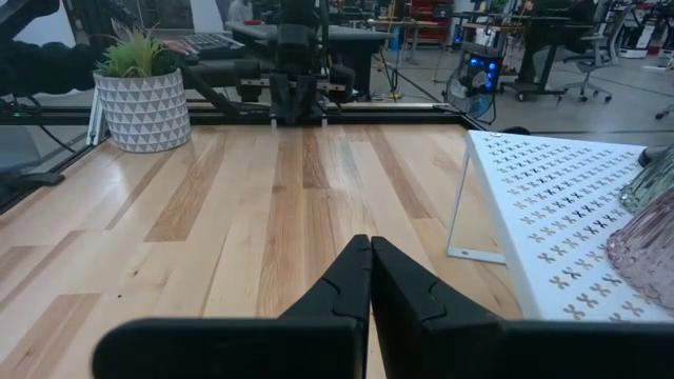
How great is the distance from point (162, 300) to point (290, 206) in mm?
190

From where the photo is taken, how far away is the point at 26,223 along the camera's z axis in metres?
0.40

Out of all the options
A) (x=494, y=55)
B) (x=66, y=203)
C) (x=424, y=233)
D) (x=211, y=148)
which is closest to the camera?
(x=424, y=233)

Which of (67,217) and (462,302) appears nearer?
(462,302)

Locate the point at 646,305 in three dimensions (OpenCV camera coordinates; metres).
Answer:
(0.122, 0.045, 0.134)

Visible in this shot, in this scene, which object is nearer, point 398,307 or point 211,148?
point 398,307

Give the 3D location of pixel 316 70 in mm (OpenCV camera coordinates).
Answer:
(-33, -193, 545)

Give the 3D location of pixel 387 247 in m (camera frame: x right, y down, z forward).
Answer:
(0.013, 0.015, 0.092)

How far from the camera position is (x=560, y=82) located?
179.92 inches

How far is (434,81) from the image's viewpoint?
454.3 centimetres

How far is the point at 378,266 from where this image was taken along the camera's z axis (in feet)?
0.28

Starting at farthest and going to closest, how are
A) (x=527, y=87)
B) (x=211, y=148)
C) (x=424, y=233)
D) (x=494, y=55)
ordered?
1. (x=527, y=87)
2. (x=494, y=55)
3. (x=211, y=148)
4. (x=424, y=233)

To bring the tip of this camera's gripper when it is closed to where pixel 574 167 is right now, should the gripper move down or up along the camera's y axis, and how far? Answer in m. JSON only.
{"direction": "up", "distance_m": 0.036}

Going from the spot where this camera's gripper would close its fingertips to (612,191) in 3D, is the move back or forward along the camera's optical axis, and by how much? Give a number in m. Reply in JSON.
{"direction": "forward", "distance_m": 0.111}

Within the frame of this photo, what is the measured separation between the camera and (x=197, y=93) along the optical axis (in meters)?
0.77

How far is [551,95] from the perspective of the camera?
14.807ft

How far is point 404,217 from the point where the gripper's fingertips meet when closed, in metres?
0.34

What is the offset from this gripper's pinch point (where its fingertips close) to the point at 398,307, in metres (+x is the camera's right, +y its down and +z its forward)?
(0.002, 0.005, -0.040)

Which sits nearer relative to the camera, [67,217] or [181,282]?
[181,282]

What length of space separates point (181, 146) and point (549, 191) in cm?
58.5

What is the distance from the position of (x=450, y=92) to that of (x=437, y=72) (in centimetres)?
133.9

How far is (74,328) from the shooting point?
0.27m

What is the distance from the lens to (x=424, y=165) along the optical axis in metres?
0.58

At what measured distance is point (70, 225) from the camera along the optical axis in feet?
1.30

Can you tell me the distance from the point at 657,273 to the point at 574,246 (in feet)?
0.10

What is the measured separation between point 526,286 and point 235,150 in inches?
21.80

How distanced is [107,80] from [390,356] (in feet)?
2.02
